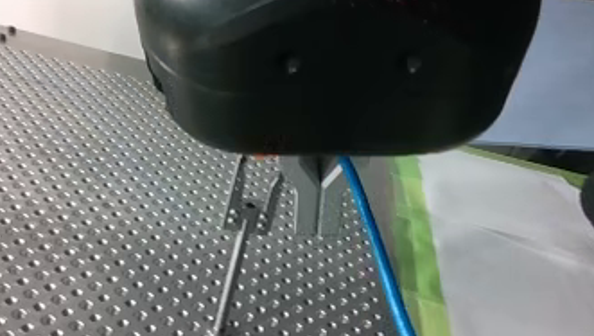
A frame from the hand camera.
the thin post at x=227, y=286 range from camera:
38 centimetres
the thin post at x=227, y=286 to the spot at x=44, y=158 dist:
27 centimetres
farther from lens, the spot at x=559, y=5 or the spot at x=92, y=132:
the spot at x=559, y=5
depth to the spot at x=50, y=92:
64 centimetres
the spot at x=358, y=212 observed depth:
59 centimetres
